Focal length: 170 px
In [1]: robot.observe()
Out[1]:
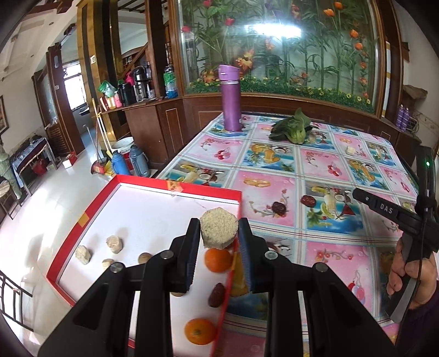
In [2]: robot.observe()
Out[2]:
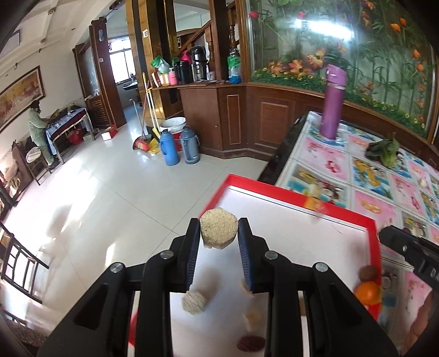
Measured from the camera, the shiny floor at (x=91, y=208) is 51.2 in away.
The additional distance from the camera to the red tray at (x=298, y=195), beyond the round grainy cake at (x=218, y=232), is 4.4 in.
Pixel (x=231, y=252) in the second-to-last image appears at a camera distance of 7.6 in.
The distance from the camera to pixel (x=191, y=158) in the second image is 64.1 in.
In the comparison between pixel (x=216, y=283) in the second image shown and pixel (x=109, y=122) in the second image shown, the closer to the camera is pixel (x=216, y=283) in the second image shown.
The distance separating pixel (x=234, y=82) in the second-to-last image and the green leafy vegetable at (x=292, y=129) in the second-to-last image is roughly 8.8 in.
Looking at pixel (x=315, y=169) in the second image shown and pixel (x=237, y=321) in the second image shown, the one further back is pixel (x=315, y=169) in the second image shown.
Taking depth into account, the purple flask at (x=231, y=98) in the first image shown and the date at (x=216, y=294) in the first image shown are 19.9 in apart.
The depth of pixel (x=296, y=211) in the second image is 9.2 in.
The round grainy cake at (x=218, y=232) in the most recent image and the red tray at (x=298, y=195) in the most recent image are 6.4 in apart.
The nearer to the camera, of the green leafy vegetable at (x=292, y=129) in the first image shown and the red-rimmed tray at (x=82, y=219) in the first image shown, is the red-rimmed tray.
